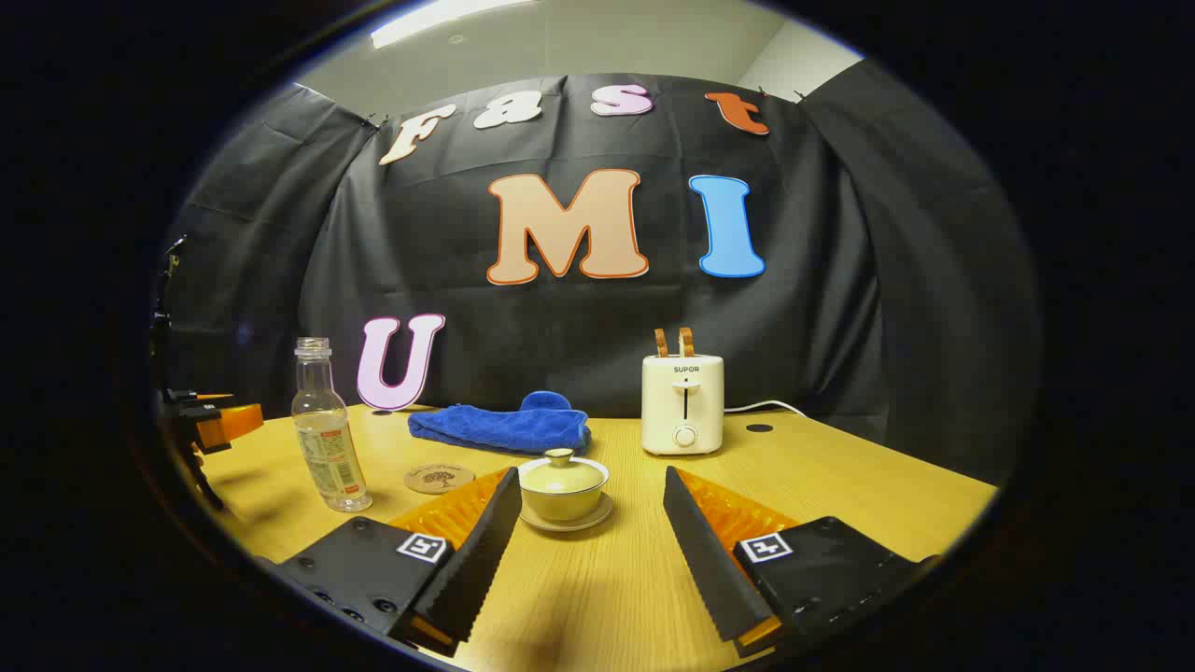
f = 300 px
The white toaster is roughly 12.5 cm across.
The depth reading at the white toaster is 42.2 cm.
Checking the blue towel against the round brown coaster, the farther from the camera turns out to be the blue towel.
